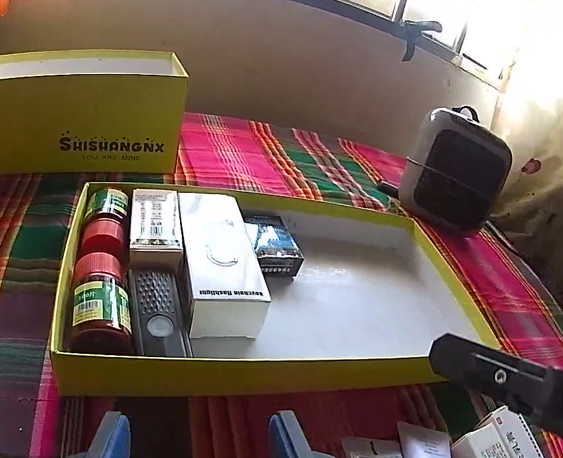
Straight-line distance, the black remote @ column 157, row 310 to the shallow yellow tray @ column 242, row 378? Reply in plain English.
About 0.054 m apart.
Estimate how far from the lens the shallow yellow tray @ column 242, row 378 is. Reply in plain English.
It's about 0.174 m away.
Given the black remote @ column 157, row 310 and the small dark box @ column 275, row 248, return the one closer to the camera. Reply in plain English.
Looks like the black remote.
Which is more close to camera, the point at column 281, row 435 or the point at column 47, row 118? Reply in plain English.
The point at column 281, row 435 is closer.
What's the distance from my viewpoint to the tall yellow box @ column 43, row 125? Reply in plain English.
Close to 0.284 m.
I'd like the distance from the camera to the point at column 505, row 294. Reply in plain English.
I'd say 0.382 m.
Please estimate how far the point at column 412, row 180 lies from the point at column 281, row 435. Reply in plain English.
Best guess: 0.386 m.
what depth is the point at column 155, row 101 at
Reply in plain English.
It's roughly 0.310 m from the lens.
